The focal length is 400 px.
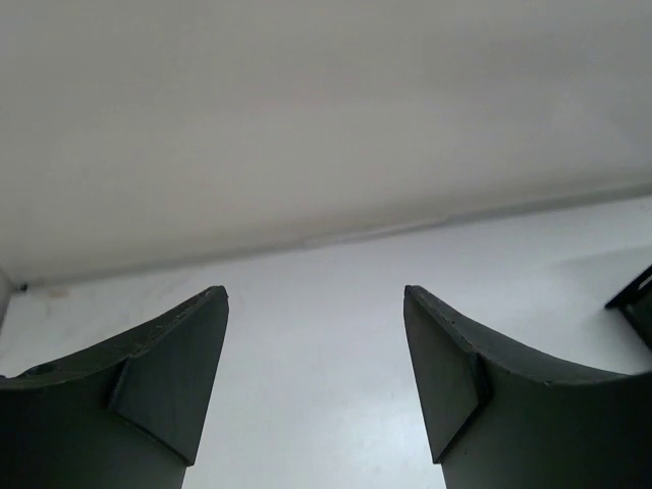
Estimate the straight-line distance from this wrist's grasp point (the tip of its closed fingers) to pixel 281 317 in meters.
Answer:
0.381

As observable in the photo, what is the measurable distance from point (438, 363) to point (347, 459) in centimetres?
37.2

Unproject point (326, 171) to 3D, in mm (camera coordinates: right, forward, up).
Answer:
(-3, 523, 103)

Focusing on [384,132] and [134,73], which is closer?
[134,73]

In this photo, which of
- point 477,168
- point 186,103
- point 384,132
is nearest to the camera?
point 186,103

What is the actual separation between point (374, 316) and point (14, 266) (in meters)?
0.478

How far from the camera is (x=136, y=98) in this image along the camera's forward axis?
388 mm

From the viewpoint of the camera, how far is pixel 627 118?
0.587 m

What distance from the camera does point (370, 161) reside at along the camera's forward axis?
1.735 ft

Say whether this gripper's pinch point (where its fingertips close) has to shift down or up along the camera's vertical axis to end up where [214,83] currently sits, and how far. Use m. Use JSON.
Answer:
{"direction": "up", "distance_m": 0.183}

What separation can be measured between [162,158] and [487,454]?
1.496ft

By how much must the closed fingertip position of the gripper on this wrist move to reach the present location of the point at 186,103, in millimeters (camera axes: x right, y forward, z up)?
(-139, 256, 166)

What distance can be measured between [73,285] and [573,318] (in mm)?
681

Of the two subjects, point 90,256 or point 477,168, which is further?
point 477,168

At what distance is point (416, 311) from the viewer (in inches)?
5.00

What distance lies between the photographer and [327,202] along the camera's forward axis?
569mm

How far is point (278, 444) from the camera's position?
425 mm

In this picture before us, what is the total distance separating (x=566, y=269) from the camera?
0.592 meters

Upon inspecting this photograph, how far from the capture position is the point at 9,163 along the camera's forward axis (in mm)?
409

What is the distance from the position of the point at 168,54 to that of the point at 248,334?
321mm

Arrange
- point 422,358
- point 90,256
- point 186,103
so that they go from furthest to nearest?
point 90,256 > point 186,103 > point 422,358

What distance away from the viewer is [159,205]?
0.499 meters

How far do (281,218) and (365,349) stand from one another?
217 mm

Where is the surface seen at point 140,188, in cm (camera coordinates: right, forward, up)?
(-22.5, 47.3, 7.3)

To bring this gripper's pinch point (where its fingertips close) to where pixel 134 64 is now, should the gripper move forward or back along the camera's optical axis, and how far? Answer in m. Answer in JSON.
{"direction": "forward", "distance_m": 0.215}

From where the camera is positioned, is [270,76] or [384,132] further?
[384,132]

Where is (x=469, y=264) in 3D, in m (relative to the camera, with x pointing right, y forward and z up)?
(0.207, 0.589, -0.021)
